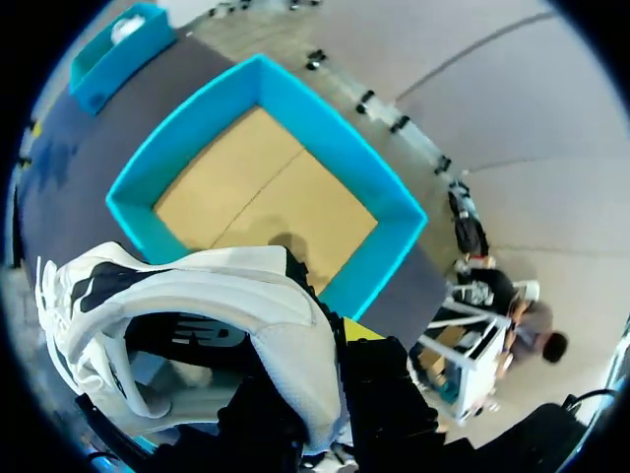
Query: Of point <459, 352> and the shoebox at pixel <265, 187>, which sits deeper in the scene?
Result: Point <459, 352> is further away.
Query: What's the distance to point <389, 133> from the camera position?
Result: The camera is 131.6 cm from point <389, 133>.
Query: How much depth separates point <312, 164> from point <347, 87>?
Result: My estimate is 82.7 cm.
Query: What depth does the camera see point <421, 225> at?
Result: Close to 29.2 cm.
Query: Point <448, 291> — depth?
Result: 51.7 cm from the camera.
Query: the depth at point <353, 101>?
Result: 121.9 cm from the camera.
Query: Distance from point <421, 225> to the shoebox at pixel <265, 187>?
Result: I'd say 26.9 cm.
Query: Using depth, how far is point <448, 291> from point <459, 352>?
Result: It's about 64.9 cm.
